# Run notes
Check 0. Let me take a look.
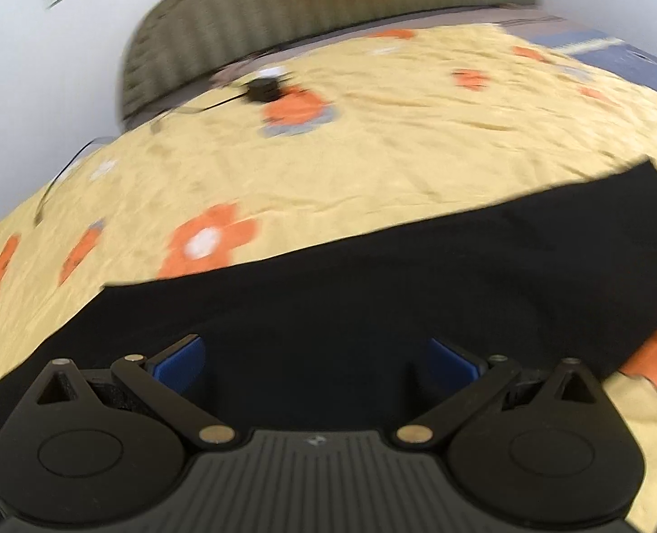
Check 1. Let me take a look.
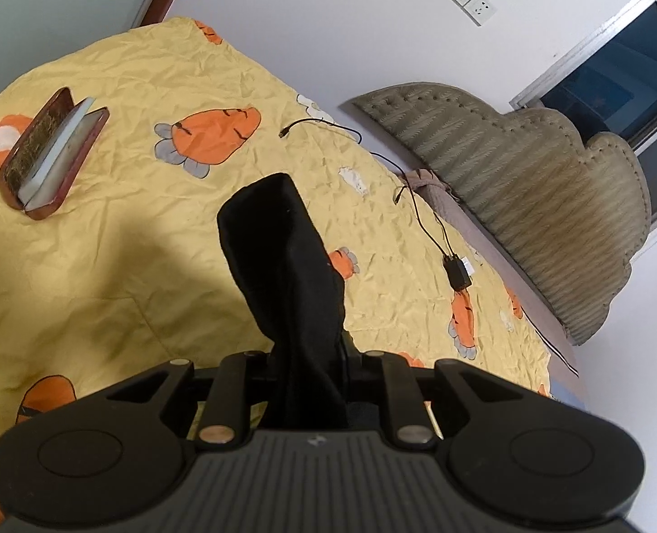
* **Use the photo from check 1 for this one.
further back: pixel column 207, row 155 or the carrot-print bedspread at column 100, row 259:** pixel column 207, row 155
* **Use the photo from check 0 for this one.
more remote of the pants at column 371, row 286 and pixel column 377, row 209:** pixel column 377, row 209
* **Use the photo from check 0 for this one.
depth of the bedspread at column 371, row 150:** 30.1 cm
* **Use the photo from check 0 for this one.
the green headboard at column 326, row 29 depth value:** 95.0 cm
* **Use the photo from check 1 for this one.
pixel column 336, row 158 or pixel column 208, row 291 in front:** pixel column 208, row 291
